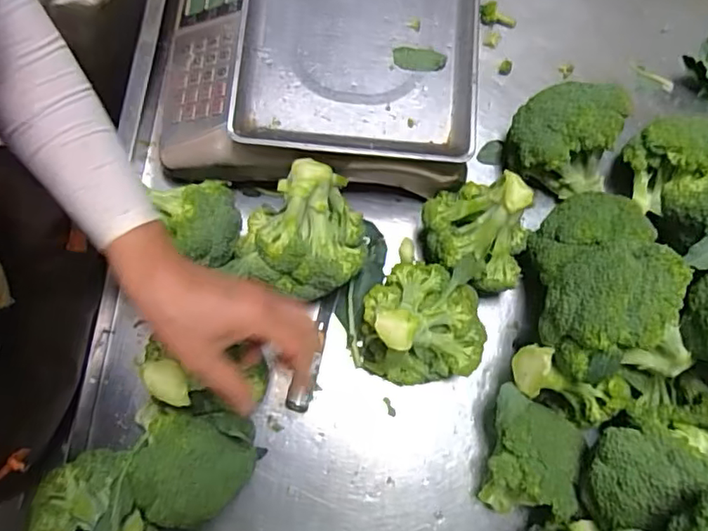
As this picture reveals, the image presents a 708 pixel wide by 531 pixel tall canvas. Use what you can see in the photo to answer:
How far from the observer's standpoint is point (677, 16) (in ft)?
2.383

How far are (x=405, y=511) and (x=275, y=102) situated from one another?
44.1cm

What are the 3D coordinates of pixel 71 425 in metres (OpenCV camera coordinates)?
(-0.289, 0.164, 0.570)

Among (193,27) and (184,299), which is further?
(193,27)

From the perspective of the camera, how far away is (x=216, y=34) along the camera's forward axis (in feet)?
2.037

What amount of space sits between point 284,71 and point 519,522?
52.4 centimetres

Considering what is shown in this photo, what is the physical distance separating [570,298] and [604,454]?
0.134m

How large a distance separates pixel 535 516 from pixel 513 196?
318 mm

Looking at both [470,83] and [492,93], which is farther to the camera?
[492,93]

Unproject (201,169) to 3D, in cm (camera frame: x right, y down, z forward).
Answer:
(-16.5, -10.4, 60.5)

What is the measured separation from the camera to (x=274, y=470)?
1.903 ft

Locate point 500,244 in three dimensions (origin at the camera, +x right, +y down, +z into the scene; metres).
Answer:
(0.150, -0.022, 0.572)

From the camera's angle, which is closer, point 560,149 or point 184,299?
point 184,299

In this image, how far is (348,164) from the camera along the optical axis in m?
0.584

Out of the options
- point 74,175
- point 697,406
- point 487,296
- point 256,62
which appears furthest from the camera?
point 487,296

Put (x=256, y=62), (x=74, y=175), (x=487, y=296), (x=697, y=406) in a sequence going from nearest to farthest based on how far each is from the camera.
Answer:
1. (x=74, y=175)
2. (x=697, y=406)
3. (x=256, y=62)
4. (x=487, y=296)

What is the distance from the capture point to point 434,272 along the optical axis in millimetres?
566

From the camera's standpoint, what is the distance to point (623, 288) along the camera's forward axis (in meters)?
0.457

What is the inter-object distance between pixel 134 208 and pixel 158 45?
0.384m

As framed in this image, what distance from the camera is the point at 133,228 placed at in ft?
1.269

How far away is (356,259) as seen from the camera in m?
0.569

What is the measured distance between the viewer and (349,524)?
1.876 ft

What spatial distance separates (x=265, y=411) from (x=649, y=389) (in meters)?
0.384
